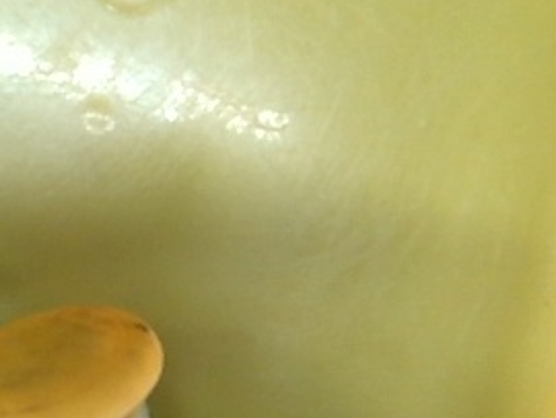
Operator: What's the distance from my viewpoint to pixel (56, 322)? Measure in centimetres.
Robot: 13.7 centimetres
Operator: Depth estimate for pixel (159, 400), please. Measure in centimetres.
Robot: 16.6 centimetres
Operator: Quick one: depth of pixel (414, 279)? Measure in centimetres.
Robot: 17.7 centimetres
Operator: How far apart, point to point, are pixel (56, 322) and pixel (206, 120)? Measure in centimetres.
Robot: 5.4 centimetres
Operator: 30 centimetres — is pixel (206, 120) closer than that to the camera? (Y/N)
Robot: Y
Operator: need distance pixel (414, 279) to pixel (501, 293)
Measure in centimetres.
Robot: 2.0 centimetres
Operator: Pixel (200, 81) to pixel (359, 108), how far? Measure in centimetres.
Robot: 3.4 centimetres
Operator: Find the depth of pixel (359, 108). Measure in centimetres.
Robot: 17.2 centimetres
